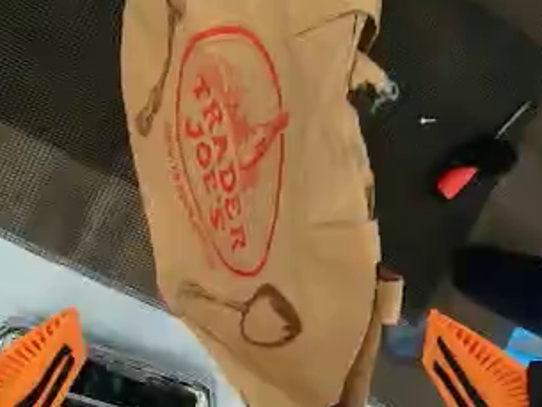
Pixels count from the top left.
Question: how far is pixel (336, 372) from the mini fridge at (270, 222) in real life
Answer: no mini fridge visible

Question: Could you estimate how far pixel (500, 52) is from the camera?
Answer: 54.2 centimeters

Question: Compute the depth of pixel (68, 123) in camera coordinates.
Answer: 45.9 centimeters

Question: Could you estimate how far the bag at (265, 128) is from the camera?
Answer: 26.8 centimeters

